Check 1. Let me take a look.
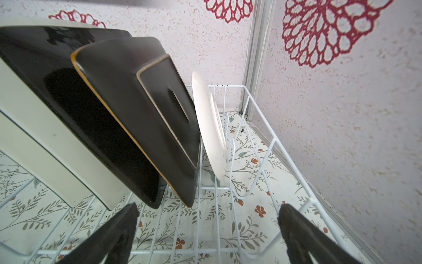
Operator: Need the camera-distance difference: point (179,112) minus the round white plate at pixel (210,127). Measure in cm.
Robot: 2.9
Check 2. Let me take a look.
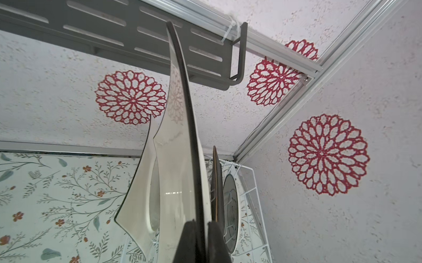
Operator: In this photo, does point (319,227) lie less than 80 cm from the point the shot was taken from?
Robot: Yes.
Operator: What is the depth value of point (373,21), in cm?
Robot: 43.1
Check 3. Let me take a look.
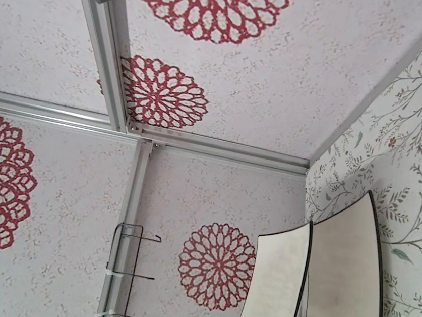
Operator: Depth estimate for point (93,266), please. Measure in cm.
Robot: 66.0
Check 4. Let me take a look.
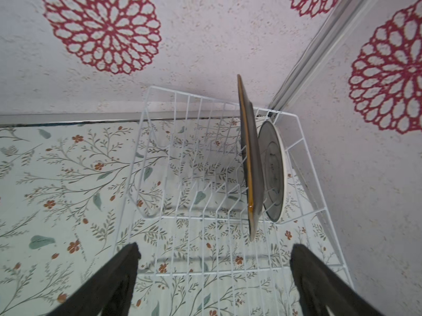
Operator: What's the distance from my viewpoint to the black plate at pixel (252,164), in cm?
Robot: 18.4
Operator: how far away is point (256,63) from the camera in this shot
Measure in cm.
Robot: 44.8
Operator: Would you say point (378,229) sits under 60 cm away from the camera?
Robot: Yes.
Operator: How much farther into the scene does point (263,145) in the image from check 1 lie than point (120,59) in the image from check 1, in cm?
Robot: 22.3
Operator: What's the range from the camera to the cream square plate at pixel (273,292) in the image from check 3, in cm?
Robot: 45.4
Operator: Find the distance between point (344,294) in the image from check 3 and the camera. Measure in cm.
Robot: 46.0
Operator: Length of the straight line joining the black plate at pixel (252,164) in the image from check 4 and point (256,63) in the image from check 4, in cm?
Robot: 36.0
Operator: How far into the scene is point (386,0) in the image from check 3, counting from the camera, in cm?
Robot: 42.5
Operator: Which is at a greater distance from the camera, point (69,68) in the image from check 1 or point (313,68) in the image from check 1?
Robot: point (313,68) in the image from check 1
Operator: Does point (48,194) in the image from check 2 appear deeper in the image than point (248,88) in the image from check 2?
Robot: No.
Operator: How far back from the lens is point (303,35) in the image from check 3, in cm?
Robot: 49.1
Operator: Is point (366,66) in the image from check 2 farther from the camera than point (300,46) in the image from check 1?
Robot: Yes.
